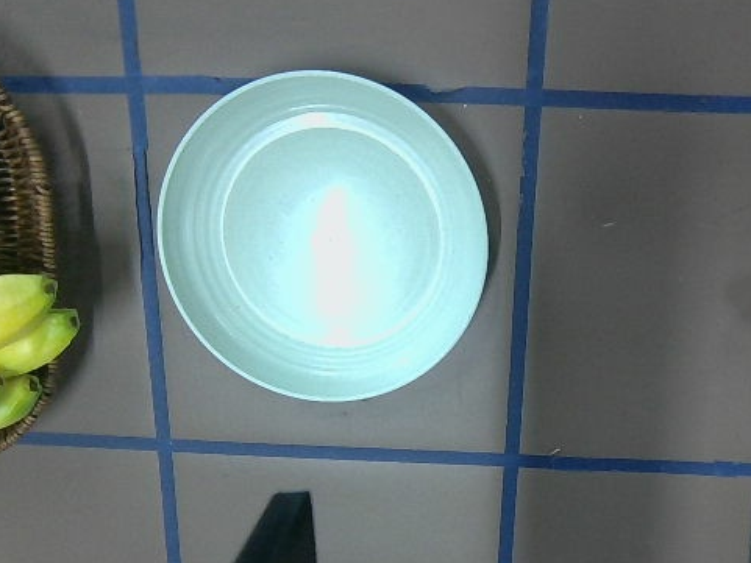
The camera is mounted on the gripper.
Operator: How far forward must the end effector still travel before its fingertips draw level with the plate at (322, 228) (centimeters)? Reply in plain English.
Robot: Moving straight along its axis, the tool tip reaches the level of the plate at (322, 228) after 30.1 cm.
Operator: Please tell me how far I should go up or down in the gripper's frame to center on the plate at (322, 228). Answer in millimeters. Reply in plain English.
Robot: The up/down move of the end effector in its own frame that lines it up with the plate at (322, 228) is 37 mm up.
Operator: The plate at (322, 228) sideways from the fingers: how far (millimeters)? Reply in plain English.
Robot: For the fingers to line up with the plate at (322, 228), the hand should shift 115 mm left.
